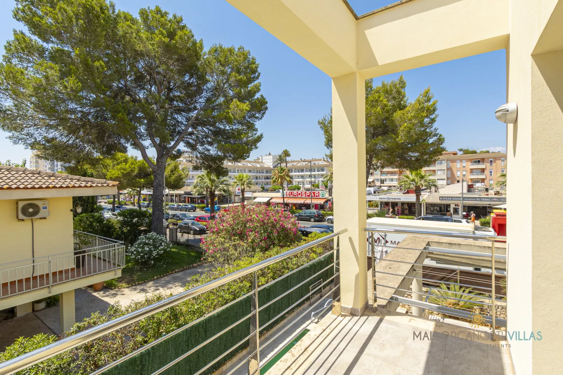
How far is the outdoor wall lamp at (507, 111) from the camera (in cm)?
191.8
